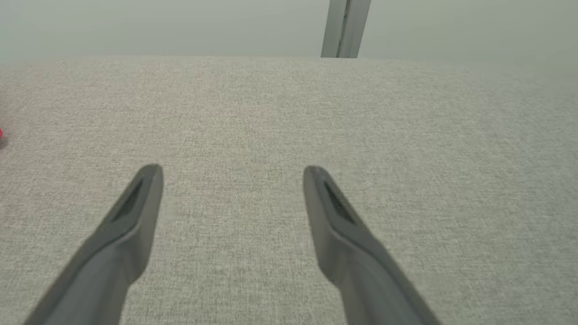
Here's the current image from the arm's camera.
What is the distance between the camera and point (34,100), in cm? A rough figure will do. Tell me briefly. Around 28 centimetres.
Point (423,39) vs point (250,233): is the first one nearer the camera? Nope
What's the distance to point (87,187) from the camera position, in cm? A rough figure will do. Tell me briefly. Depth: 21 centimetres.
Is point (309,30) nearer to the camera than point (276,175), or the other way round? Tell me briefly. Closer: point (276,175)
